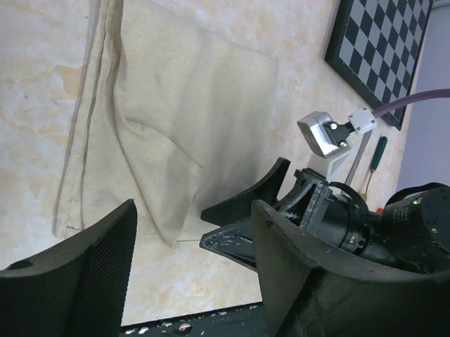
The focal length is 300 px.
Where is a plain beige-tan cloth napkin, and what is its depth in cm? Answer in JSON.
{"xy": [169, 133], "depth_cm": 33.5}
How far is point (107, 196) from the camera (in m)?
0.30
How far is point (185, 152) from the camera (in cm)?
35.1
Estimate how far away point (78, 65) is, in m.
0.27
